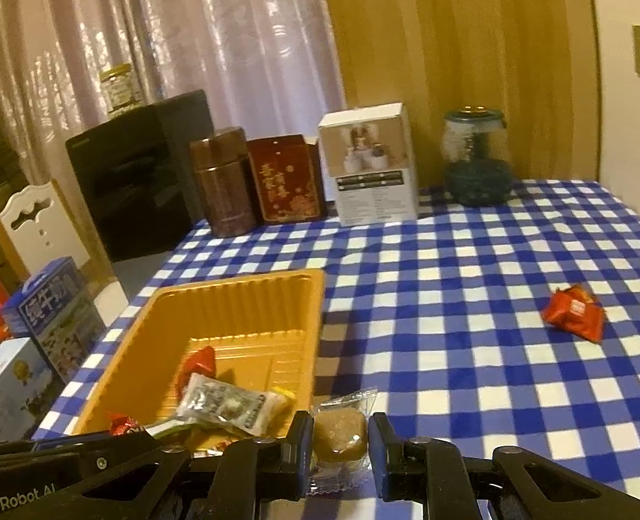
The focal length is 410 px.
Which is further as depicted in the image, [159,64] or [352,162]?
[159,64]

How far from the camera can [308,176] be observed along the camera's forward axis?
2.368ft

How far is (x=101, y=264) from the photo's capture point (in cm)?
164.6

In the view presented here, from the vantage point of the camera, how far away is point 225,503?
6.3 cm

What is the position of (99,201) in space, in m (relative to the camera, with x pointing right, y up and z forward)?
(-0.591, 0.175, 0.999)

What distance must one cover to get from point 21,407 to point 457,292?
89.4cm

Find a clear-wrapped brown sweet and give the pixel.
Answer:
(337,429)

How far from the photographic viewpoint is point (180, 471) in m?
0.076

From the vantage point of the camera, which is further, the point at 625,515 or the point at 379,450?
the point at 379,450

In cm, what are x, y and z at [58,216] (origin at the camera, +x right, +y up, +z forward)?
(-102.4, 20.9, 139.4)

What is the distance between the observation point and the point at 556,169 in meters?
0.734

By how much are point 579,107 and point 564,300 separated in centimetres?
52.2

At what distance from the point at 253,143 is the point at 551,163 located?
1.894ft

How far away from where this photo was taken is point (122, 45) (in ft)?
4.840

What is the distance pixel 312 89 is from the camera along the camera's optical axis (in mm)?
1526

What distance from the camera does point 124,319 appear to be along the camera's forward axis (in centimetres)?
57.7

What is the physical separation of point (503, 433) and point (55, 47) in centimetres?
221.4
